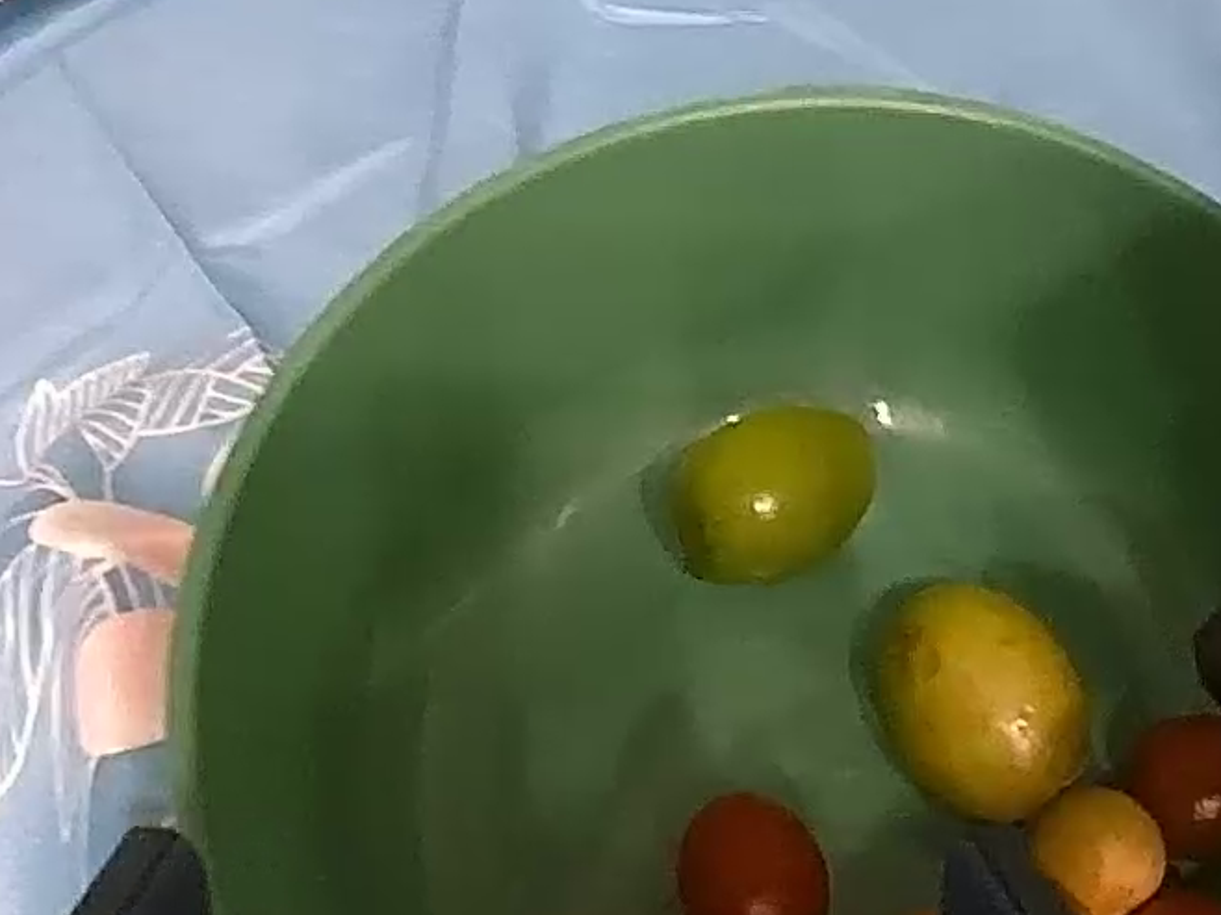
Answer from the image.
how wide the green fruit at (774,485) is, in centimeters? ~4.1 cm
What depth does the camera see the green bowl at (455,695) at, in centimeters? ~21.8 cm
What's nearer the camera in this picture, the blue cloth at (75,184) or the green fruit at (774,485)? The green fruit
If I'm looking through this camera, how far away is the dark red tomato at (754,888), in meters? ~0.186 m
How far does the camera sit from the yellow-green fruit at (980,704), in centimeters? ~18.8 cm
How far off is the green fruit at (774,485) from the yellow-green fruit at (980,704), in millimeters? ~58 mm
